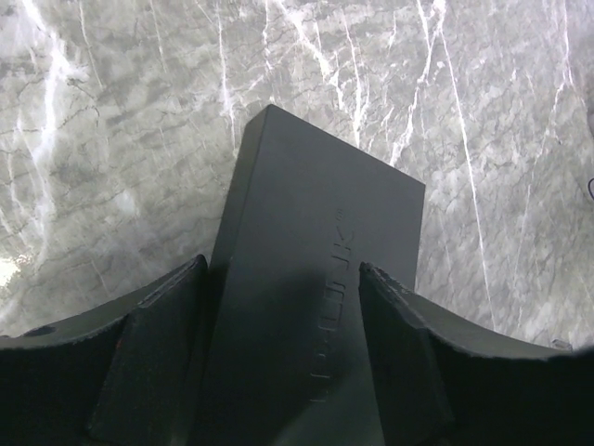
distance camera to the switch located at 316,232 - 6.0 inches
less depth (point 137,178 vs point 431,400) - point 431,400
viewer distance to point 320,50 - 8.1 inches
point 215,256 observed depth - 5.7 inches
which nearer point 266,227 vs point 505,87 - point 266,227
